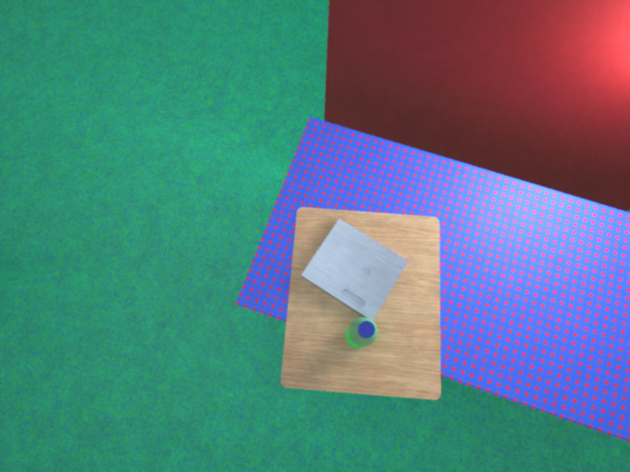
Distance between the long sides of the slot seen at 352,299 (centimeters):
2 cm
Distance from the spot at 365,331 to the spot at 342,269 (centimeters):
21 cm
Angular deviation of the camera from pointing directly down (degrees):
17°
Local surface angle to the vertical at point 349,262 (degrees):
90°
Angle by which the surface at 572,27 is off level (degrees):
90°
